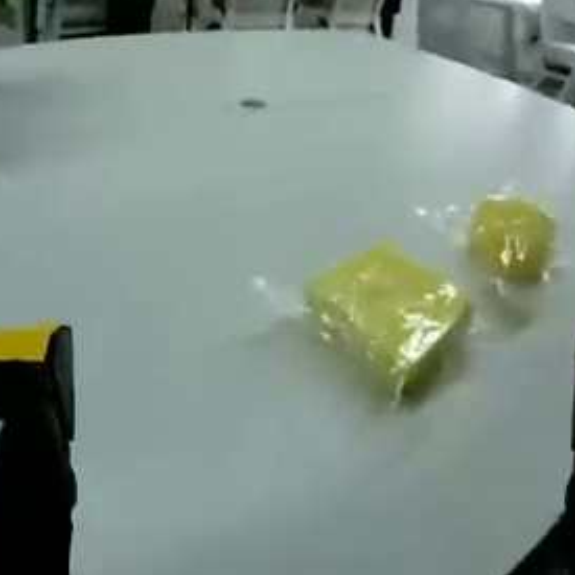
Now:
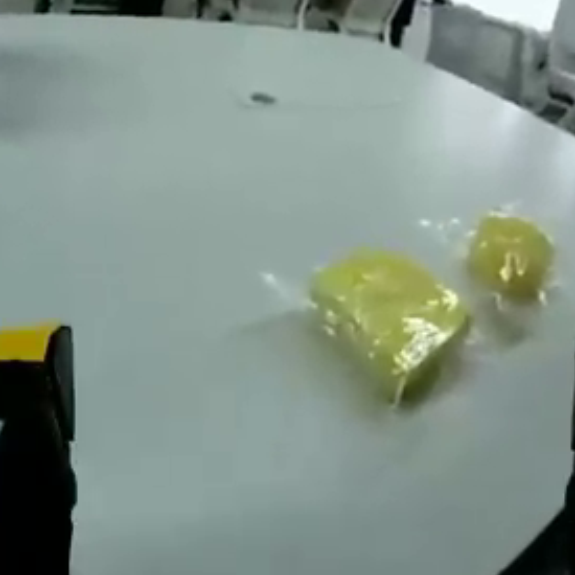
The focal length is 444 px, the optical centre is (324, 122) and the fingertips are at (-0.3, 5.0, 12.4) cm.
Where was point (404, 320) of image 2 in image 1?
[401, 317]
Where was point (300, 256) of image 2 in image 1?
[294, 256]
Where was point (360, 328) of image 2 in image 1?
[355, 326]
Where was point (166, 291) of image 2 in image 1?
[160, 305]
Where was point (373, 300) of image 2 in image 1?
[367, 295]
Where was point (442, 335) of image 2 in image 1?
[441, 329]
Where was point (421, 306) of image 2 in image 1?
[417, 301]
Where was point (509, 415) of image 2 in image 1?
[516, 402]
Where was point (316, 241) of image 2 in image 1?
[311, 239]
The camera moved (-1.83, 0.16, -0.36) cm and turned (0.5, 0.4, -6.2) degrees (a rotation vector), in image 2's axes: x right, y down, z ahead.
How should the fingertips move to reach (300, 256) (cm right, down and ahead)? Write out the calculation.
Same point in image 1: (294, 256)
Lens distortion: small
With the camera's turn undone = (294, 256) rotated by (-0.5, -0.4, 6.2) degrees = (276, 256)
Shift in x = 276 - 300 = -24 px
Pixels from centre = 276 - 324 = -48 px
Depth = (focal length · move right - pixels from centre · move ahead) / shift = (444 · (-1.83) - (-48) · (-0.36)) / (-24) = (-812.52 - 17.28) / (-24) = -829.8 / (-24) = 34.6 cm
Right of the camera ≈ -2.0 cm
Down from the camera ≈ 10.8 cm
Offset = (right, down, depth) - fingertips = (-2.0, 10.8, 34.6) - (-0.3, 5.0, 12.4) = (-1.7, 5.8, 22.2) cm
Is that point where the fingertips would close? no
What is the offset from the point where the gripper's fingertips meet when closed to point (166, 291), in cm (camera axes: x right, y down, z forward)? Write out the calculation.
Same point in image 1: (160, 305)
Lens distortion: too large to triangulate
Estimated depth ≈ 26.4 cm
Right of the camera ≈ -10.4 cm
Down from the camera ≈ 11.1 cm
Offset = (right, down, depth) - fingertips = (-10.4, 11.1, 26.4) - (-0.3, 5.0, 12.4) = (-10.1, 6.1, 14.0) cm
Is that point where the fingertips would close? no
